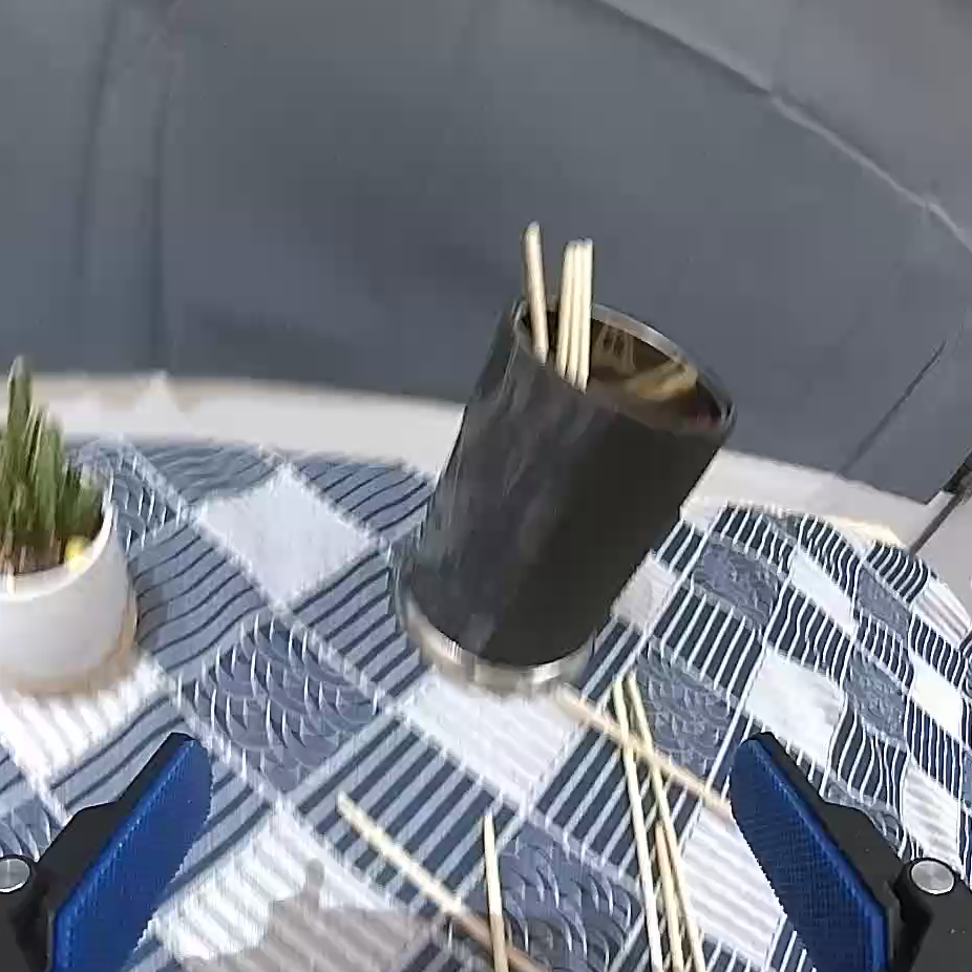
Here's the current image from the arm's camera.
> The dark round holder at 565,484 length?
About 19.5 cm.
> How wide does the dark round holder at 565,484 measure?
About 9.6 cm.
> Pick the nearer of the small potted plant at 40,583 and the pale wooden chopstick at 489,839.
The small potted plant.
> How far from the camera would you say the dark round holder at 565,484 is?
About 24.2 cm.
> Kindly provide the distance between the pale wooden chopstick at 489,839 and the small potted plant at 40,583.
About 20.7 cm.
